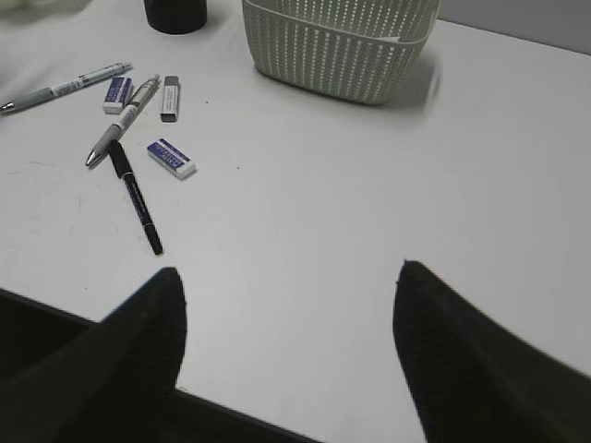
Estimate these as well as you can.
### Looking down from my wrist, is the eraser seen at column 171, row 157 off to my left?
Yes

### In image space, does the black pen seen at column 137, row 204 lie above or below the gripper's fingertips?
Above

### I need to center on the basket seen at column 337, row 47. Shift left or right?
Right

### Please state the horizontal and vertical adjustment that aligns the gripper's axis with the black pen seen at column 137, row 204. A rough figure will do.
13 centimetres left; 9 centimetres down

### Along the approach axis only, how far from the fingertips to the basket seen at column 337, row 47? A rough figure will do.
About 38 centimetres

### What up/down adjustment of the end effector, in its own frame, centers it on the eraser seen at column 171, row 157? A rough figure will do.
6 centimetres down

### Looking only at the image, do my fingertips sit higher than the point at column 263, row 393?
Yes

